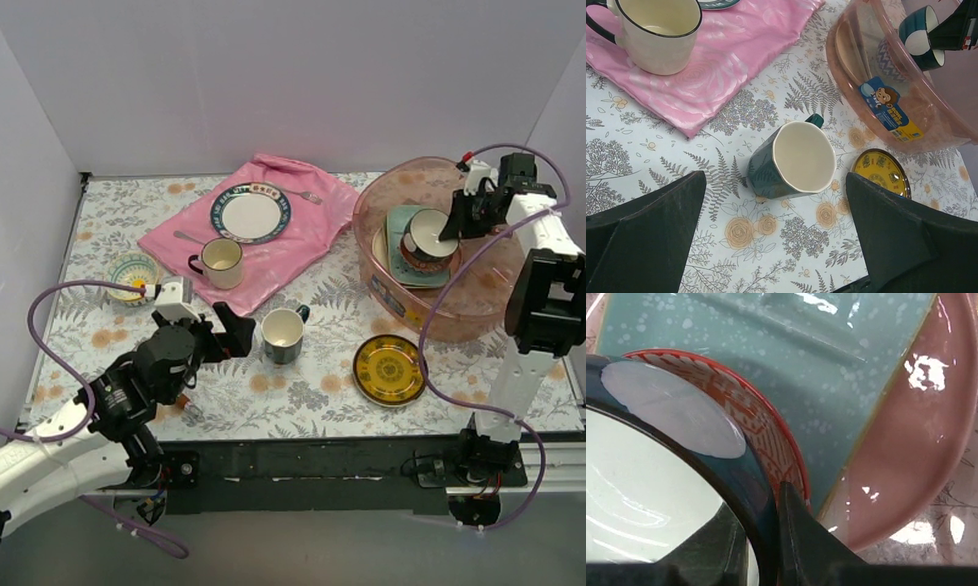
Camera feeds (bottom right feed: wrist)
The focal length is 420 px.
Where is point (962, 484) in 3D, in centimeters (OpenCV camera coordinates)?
(9.5, 2.4, 22.1)

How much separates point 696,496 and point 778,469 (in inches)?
1.18

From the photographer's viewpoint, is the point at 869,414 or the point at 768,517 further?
the point at 869,414

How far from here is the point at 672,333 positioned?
203 mm

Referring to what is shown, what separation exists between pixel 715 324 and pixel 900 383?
0.097 meters

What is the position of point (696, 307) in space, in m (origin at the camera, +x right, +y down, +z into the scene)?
(-0.041, -0.063, 0.197)

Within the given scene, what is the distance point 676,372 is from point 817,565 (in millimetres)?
101

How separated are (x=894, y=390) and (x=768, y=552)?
0.137 m

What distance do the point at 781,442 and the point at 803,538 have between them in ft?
0.217

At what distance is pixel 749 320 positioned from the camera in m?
0.192

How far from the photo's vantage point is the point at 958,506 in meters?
0.224

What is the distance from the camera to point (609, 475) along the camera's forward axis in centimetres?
14.8

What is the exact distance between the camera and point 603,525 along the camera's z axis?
0.505 ft

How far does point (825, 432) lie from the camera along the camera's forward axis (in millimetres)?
194

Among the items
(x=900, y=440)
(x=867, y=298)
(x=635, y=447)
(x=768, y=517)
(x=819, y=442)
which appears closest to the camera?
(x=768, y=517)

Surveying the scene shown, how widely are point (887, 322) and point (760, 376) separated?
0.063 meters

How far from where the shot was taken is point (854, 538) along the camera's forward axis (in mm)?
233

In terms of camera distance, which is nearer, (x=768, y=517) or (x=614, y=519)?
(x=768, y=517)

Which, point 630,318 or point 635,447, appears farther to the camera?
point 630,318

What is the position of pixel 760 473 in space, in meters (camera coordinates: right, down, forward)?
(-0.006, 0.010, 0.119)

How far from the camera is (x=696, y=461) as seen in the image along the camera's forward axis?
0.315 feet

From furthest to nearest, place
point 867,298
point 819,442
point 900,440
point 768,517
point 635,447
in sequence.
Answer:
point 900,440
point 819,442
point 867,298
point 635,447
point 768,517

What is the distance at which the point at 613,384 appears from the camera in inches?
4.00
